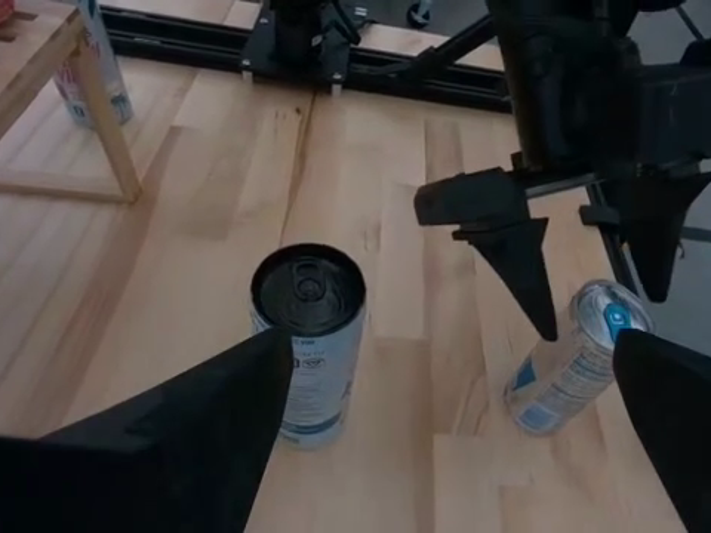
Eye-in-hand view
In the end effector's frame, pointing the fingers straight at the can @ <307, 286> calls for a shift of 6.5 cm to the left and 3.1 cm down.
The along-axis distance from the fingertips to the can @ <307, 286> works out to 11.8 cm.
